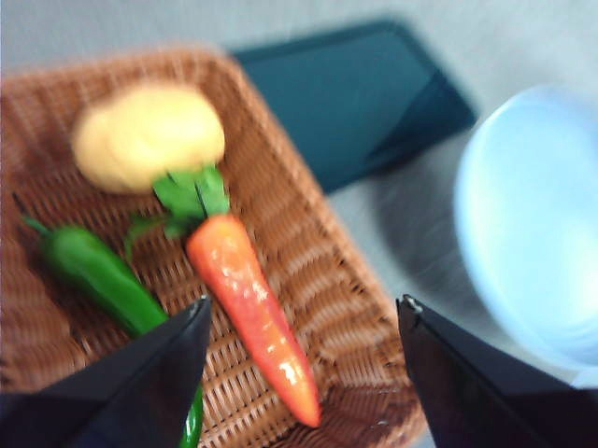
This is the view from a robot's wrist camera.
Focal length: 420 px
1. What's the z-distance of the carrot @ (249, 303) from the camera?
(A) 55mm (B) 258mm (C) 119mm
B
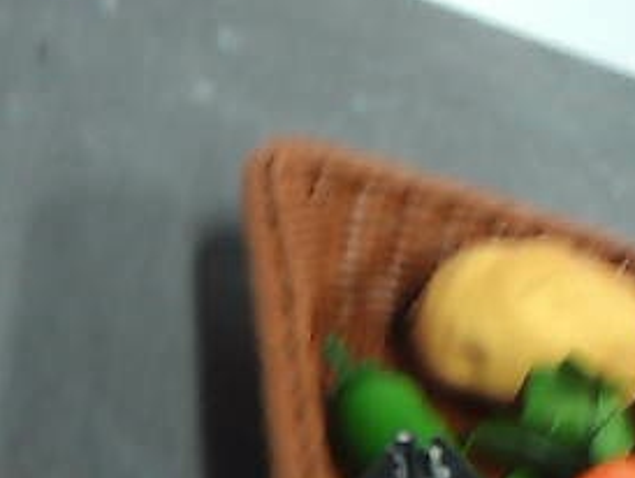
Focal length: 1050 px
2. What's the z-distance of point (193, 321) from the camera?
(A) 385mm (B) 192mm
A
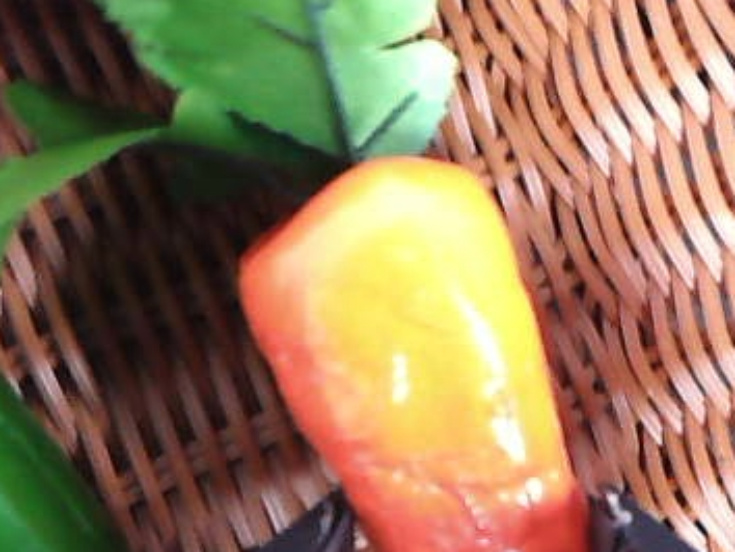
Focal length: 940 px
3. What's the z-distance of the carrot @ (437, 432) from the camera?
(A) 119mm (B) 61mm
A
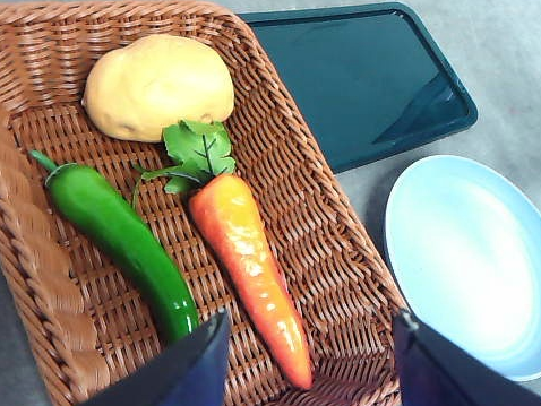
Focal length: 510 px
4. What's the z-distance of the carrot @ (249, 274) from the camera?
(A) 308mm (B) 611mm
A
